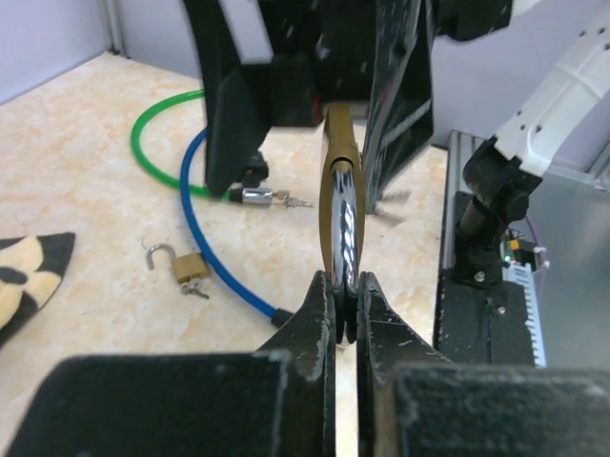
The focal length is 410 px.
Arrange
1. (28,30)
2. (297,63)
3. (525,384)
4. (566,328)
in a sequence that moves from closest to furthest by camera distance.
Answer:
(525,384) → (297,63) → (566,328) → (28,30)

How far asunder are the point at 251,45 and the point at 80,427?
874 millimetres

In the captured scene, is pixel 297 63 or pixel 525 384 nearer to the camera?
pixel 525 384

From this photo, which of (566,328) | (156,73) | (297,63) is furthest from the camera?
(156,73)

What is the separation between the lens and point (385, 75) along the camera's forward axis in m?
0.199

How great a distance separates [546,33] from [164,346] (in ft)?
2.406

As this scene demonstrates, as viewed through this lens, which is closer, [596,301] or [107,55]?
[596,301]

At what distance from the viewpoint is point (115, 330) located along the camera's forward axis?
43.4 cm

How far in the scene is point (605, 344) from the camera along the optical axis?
479mm

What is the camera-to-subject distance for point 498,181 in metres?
0.476

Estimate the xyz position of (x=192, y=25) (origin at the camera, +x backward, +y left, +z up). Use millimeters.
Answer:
(-248, 65, 119)

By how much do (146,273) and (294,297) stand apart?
0.560 ft

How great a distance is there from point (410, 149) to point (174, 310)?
328 mm

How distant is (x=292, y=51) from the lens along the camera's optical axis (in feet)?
0.864

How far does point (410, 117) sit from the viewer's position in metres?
0.227

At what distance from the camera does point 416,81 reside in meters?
0.222

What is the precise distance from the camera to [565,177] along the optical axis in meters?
0.748

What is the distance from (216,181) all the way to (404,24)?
0.135 m

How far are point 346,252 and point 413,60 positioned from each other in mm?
140

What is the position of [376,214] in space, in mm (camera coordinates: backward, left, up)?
(-609, -107, 21)

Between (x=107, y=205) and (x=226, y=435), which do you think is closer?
(x=226, y=435)

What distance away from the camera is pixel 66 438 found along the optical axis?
34 mm

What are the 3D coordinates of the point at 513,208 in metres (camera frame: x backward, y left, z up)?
(-0.483, -0.257, 0.024)
